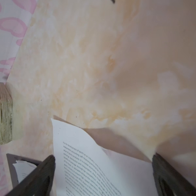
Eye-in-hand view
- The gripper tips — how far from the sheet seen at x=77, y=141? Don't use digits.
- Seven centimetres
